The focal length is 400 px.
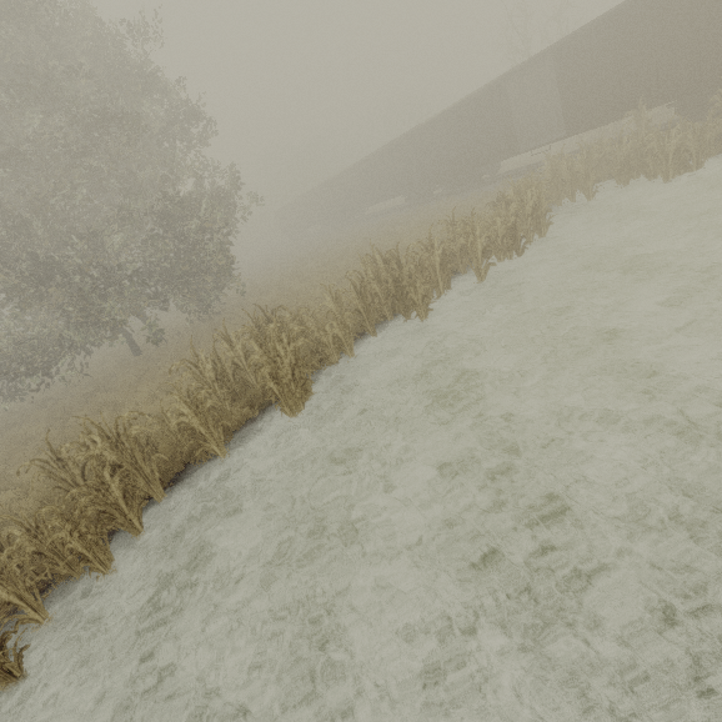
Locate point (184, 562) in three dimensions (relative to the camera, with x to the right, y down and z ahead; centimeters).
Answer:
(-263, 300, 587)

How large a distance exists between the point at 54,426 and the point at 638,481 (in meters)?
17.4

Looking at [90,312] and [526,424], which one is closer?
[526,424]

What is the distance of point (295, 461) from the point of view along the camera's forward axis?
7185mm

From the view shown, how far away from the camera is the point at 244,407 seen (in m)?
9.42

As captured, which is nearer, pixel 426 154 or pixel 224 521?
pixel 224 521

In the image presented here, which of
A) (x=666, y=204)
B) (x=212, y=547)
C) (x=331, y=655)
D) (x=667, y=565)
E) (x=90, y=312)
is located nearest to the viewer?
(x=667, y=565)

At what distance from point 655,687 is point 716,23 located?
754 inches

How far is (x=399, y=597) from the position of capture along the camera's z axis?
14.0 ft

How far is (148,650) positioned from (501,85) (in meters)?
25.1

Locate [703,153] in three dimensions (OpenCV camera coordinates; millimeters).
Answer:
(10455, -6334, 12344)

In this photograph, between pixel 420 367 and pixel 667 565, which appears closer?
pixel 667 565

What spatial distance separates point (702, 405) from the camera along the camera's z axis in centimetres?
511

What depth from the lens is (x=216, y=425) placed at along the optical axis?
857 centimetres

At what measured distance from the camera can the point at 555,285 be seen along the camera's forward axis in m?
9.83

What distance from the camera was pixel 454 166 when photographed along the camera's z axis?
25666 millimetres

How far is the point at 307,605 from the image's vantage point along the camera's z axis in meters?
4.59

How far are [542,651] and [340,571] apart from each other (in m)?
2.33

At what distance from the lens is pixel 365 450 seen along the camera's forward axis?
6.80 m

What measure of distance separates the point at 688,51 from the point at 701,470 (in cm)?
1704

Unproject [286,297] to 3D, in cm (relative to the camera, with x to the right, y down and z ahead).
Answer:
(-351, -297, 1894)

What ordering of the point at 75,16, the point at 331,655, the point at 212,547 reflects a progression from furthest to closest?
the point at 75,16 → the point at 212,547 → the point at 331,655

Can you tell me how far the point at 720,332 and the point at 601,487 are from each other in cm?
370
